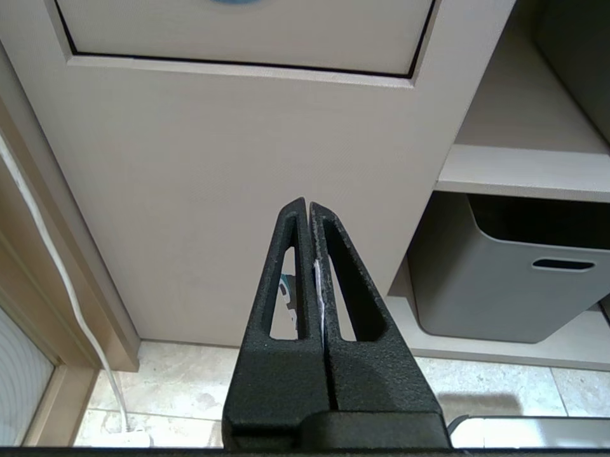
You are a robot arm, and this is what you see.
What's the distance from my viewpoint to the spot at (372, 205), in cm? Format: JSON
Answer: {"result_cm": 46.0}
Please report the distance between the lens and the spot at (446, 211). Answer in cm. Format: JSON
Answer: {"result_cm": 64.7}
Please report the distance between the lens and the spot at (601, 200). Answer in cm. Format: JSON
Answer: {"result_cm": 47.6}
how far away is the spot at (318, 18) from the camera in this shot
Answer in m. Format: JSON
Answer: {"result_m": 0.322}
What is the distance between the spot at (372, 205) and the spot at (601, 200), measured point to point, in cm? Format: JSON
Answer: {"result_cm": 24.9}
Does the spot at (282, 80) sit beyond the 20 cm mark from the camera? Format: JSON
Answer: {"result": true}
